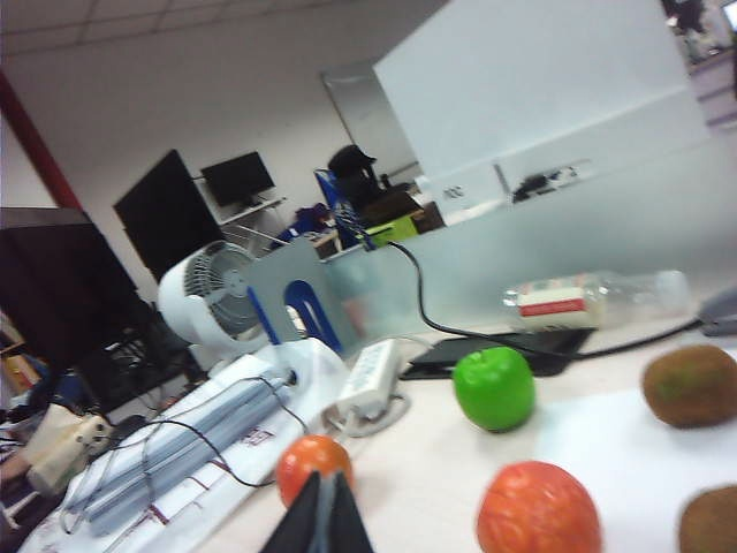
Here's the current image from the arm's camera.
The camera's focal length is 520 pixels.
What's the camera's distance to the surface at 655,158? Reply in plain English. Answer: The depth of the surface at 655,158 is 54.4 centimeters.
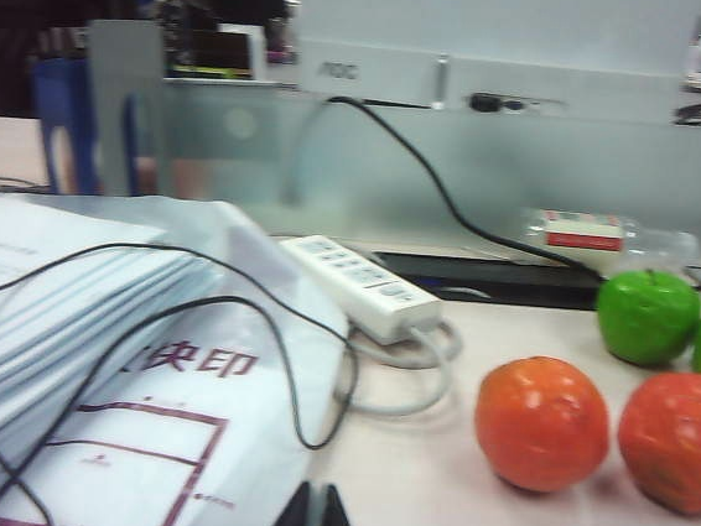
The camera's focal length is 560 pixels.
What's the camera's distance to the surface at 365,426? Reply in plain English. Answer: The depth of the surface at 365,426 is 38.1 centimeters.
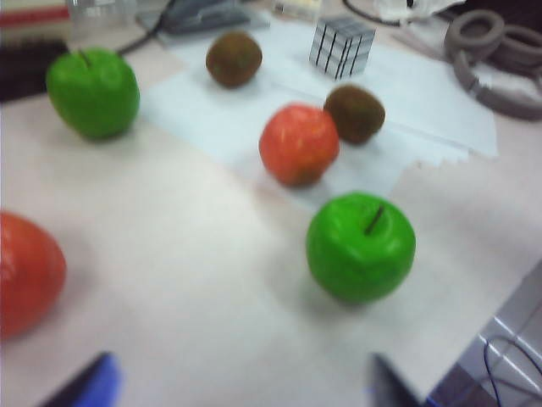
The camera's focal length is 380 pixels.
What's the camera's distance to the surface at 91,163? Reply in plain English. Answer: The depth of the surface at 91,163 is 36.4 centimeters.
